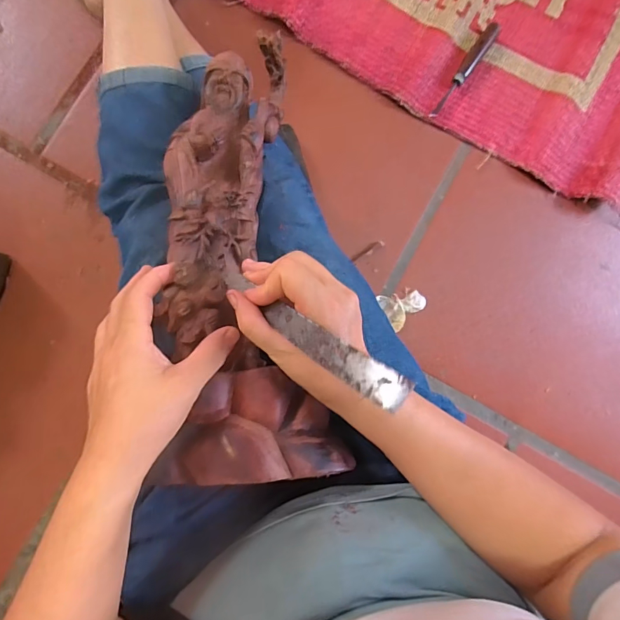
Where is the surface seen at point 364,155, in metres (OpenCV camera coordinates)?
(0.079, -0.225, 0.587)

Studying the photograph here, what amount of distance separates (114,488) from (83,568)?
0.04 m

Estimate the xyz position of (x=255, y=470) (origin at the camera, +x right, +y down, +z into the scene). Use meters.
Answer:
(-0.038, 0.111, 0.280)

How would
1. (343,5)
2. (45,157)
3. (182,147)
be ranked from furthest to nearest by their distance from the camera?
1. (343,5)
2. (45,157)
3. (182,147)

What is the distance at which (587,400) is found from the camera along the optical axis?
23.85 inches

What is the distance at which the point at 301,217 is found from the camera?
424 mm

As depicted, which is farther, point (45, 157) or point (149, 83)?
point (45, 157)

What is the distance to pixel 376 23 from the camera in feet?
1.98

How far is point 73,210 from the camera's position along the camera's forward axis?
1.766 ft

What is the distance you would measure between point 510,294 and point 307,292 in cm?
45.3

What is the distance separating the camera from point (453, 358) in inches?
23.14

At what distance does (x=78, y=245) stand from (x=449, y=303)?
519 mm

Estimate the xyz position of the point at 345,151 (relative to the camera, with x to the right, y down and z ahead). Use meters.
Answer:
(0.051, -0.227, 0.582)

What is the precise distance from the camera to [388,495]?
0.32m

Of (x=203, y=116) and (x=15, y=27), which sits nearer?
(x=203, y=116)

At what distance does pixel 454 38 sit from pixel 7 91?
0.64 m

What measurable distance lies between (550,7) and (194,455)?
809 mm

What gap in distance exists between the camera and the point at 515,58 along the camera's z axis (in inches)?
24.59

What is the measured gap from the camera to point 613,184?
1.941ft

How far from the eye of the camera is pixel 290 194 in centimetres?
42.9

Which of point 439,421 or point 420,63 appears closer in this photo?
point 439,421

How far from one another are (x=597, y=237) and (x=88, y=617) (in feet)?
2.44

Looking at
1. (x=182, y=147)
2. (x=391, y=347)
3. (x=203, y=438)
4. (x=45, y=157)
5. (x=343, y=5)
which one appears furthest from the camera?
(x=343, y=5)
